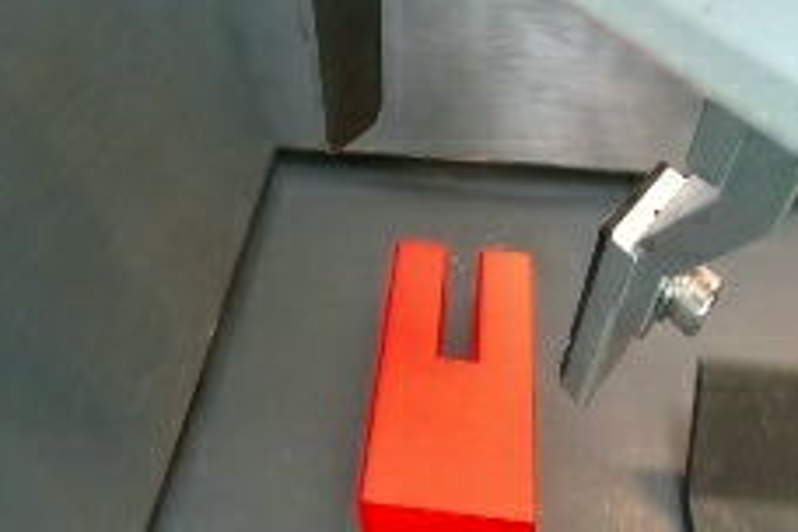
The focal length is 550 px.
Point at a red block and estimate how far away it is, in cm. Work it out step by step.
Location: (449, 453)
Edges: (375, 390), (532, 407)
Size in pixels = √((532 − 375)² + (407 − 390)²) = 158 px
Real size ≈ 6.1 cm
Distance from the camera = focal length × real size ÷ size in pixels = 550 × 6.1 ÷ 158 = 21.2 cm
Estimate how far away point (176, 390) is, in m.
0.227
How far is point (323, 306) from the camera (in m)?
0.268
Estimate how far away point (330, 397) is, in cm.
24.2
